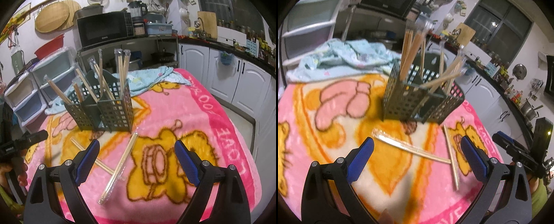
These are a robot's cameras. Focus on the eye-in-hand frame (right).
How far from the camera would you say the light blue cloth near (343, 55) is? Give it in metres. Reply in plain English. Seen from the camera, the light blue cloth near (343, 55) lies at a depth of 0.257 m.
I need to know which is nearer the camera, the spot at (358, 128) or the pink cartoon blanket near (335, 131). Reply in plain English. Measured from the camera, the closer of the spot at (358, 128) and the pink cartoon blanket near (335, 131) is the pink cartoon blanket near (335, 131).
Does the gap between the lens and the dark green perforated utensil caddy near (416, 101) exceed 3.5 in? yes
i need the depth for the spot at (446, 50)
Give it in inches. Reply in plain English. The spot at (446, 50) has a depth from the camera of 47.7 in.
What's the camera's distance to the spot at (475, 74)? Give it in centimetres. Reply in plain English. Along the camera's viewing axis, the spot at (475, 74) is 117.1 cm out.
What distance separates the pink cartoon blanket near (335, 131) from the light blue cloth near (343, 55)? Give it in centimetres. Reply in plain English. In the real scene, the pink cartoon blanket near (335, 131) and the light blue cloth near (343, 55) are separated by 25.6 cm, point to point.
